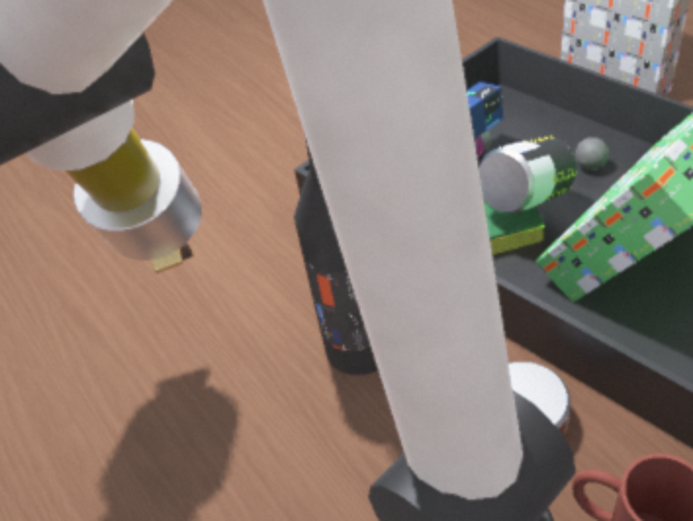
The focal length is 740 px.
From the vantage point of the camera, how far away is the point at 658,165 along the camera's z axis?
611 mm

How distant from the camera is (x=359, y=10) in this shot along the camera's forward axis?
28.1 cm

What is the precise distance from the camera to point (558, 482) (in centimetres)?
50.5

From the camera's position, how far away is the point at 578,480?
56.6cm

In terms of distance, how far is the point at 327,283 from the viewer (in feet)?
2.180

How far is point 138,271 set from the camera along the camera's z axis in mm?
908

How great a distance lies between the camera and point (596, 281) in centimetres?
73.1

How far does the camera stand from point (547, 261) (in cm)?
77.1
